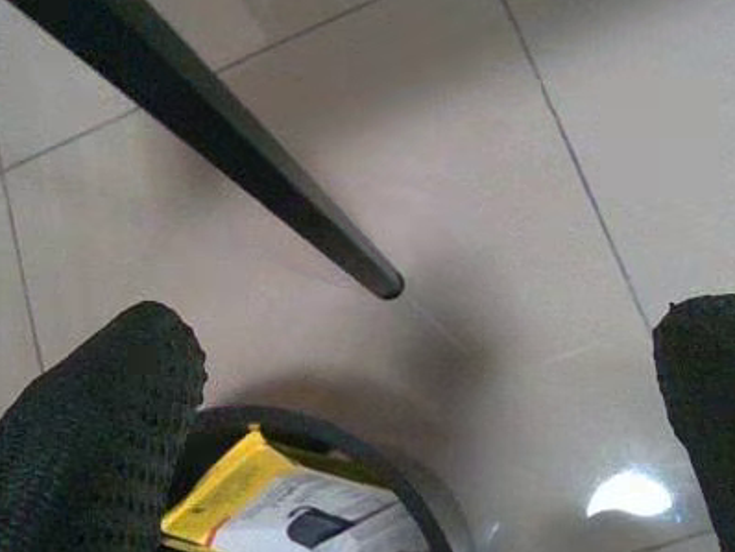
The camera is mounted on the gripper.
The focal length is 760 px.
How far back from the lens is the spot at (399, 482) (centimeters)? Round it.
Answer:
37 cm
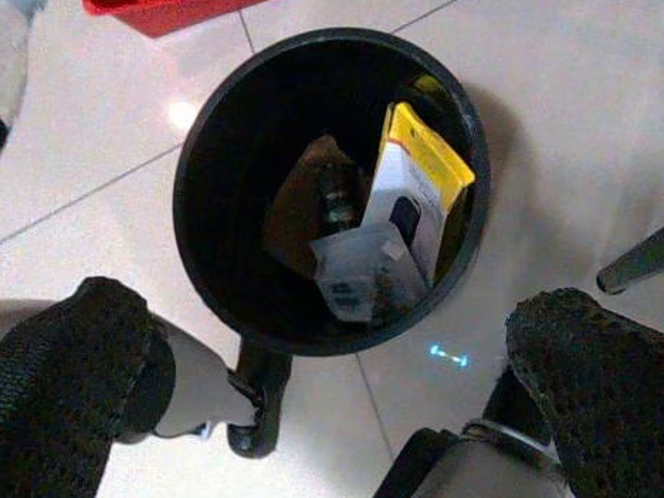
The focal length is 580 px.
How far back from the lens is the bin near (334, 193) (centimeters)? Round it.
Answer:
59 cm
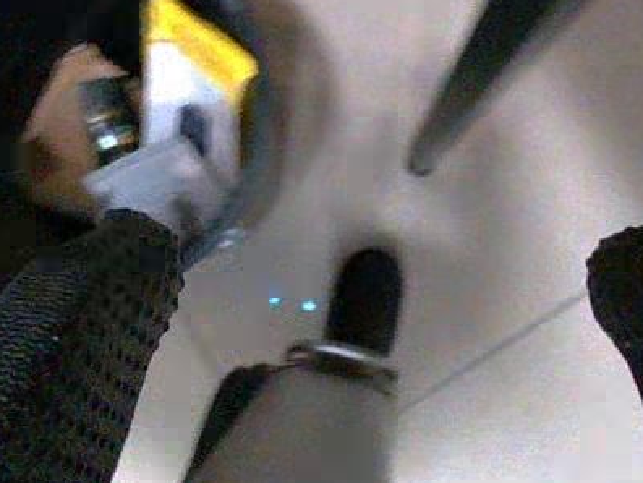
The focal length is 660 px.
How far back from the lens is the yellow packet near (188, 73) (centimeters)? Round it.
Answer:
51 cm
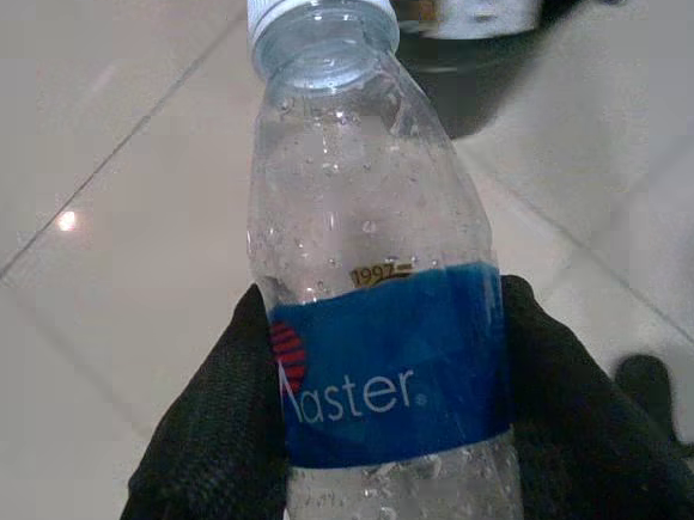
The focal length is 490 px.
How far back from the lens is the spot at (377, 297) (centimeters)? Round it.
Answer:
7 cm
